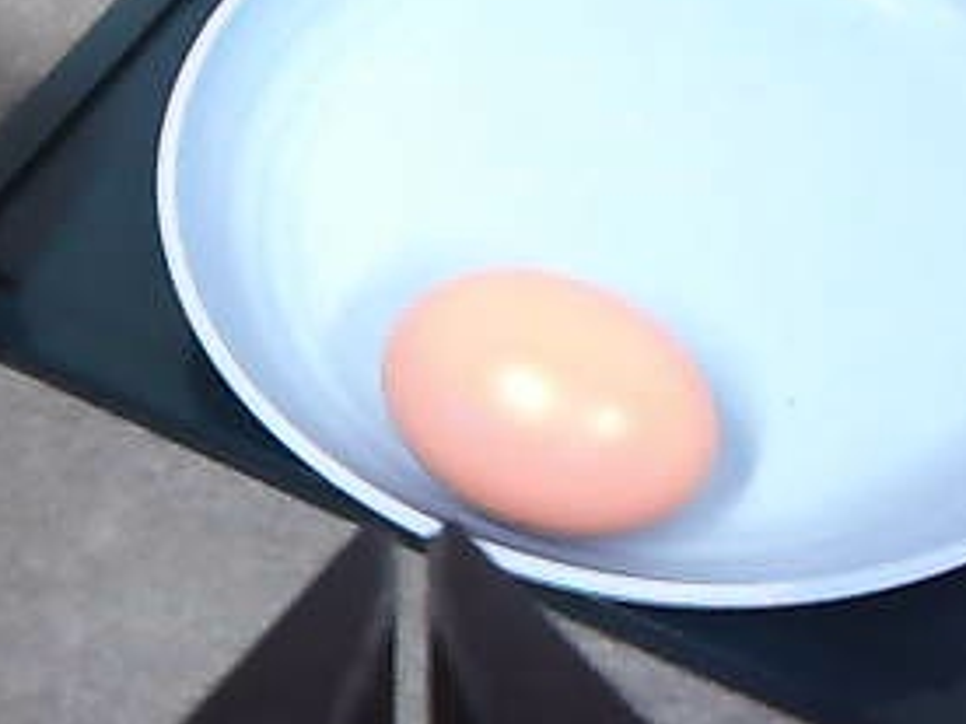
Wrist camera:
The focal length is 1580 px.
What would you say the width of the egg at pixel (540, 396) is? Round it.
roughly 6 centimetres

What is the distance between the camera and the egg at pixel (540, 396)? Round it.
roughly 26 centimetres

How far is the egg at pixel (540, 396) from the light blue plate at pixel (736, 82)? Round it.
roughly 12 centimetres

